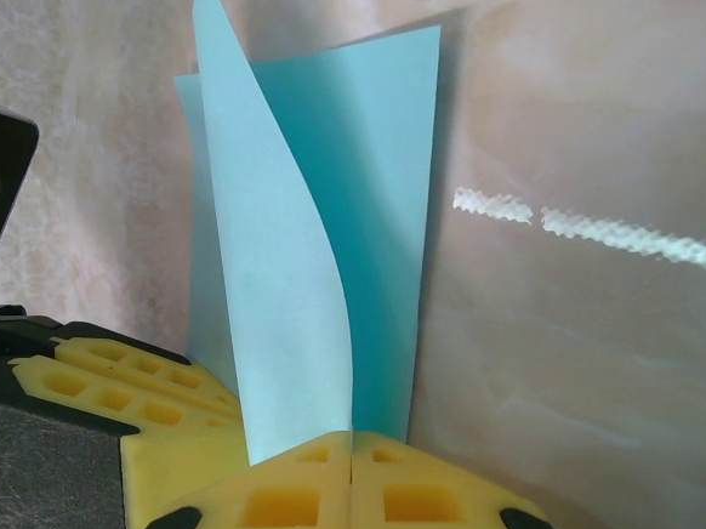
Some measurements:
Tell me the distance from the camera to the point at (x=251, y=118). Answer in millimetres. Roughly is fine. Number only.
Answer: 105
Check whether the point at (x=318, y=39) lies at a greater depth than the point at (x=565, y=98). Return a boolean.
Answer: true
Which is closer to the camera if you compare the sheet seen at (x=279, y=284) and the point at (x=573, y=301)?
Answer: point at (x=573, y=301)
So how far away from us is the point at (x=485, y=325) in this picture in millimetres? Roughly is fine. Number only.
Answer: 82
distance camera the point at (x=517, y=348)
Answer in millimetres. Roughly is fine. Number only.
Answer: 78
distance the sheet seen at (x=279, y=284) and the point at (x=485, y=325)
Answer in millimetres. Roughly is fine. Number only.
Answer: 46
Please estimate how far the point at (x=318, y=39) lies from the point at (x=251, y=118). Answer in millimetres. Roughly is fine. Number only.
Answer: 23
